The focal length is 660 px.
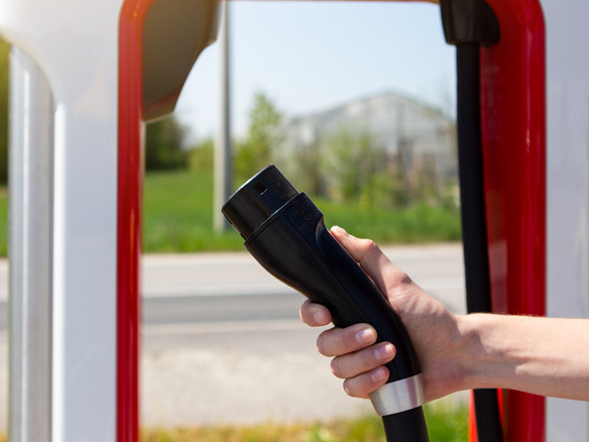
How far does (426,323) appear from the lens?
2.71ft

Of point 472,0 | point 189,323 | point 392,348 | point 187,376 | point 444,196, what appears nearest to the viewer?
point 392,348

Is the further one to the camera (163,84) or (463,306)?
(463,306)

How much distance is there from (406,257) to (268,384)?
563 cm

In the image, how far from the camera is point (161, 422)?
3.38m

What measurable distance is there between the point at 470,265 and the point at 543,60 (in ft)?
1.04

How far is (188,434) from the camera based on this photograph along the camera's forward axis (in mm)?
3176

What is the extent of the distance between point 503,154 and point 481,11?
0.21 meters

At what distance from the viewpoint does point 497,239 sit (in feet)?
3.14

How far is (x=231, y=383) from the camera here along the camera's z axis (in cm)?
404

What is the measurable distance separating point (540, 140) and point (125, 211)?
0.52 metres

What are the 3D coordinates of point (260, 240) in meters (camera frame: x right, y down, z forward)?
(-0.04, 0.02, 0.72)

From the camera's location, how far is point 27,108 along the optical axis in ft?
2.53

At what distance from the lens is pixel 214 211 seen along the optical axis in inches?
489

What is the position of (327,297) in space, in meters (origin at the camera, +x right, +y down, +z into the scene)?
(0.04, 0.09, 0.77)

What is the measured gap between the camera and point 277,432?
3169mm

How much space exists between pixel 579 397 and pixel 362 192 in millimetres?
11803

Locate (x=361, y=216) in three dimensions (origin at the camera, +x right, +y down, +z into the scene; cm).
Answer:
(121, -8, 1180)

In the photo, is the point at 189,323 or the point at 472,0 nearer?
the point at 472,0

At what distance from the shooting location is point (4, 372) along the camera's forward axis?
14.3 feet

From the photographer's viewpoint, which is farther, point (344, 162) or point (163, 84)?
point (344, 162)

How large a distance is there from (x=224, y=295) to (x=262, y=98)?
7085 mm

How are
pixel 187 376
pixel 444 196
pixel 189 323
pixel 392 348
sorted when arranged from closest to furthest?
pixel 392 348, pixel 187 376, pixel 189 323, pixel 444 196
